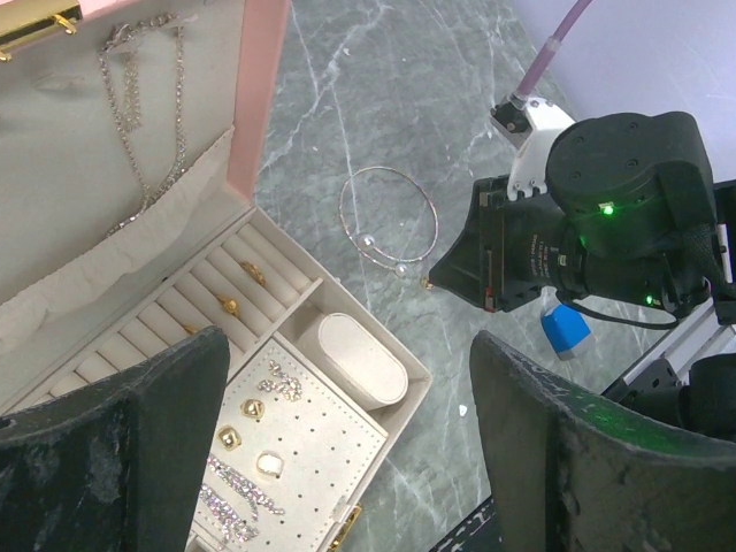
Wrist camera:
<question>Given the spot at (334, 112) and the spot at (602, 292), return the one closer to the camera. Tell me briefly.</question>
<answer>The spot at (602, 292), it seems.</answer>
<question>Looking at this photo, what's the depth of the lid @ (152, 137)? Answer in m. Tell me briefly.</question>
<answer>Estimated at 0.223 m.</answer>
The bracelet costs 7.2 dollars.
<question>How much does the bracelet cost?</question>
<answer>7.2 dollars</answer>
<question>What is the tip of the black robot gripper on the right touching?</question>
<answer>A small gold-coloured piece</answer>
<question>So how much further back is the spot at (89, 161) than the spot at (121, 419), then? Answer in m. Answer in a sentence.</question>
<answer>Depth difference is 0.111 m.</answer>
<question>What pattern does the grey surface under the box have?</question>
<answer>It has a marble-like pattern with pale veins.</answer>
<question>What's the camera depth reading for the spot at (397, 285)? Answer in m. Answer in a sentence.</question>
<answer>It's roughly 0.454 m from the lens.</answer>
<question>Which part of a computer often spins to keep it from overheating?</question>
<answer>The cooling fan</answer>
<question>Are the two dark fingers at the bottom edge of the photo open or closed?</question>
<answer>Open, with a wide gap</answer>
